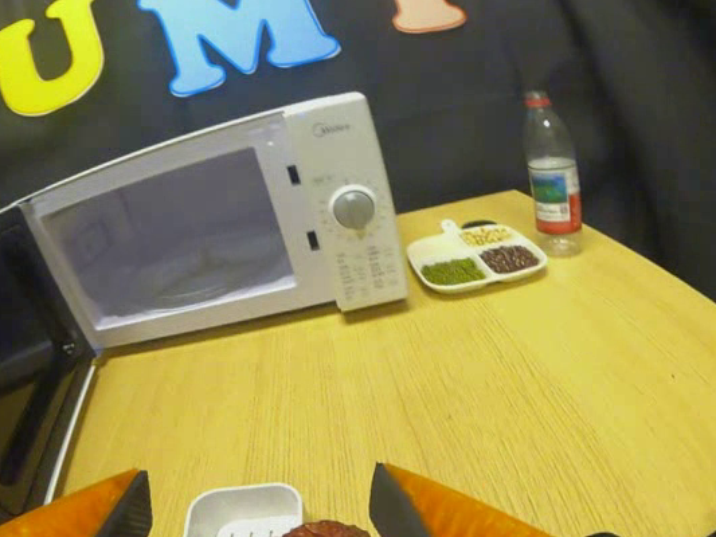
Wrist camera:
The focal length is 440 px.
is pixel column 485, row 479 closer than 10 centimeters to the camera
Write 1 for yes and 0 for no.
0
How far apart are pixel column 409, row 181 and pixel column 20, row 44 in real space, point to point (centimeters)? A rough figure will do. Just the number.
92
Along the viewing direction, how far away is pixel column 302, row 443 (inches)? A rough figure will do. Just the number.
11
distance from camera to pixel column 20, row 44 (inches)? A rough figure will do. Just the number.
25
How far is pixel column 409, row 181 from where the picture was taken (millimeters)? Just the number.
847
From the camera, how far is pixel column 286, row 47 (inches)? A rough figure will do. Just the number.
29
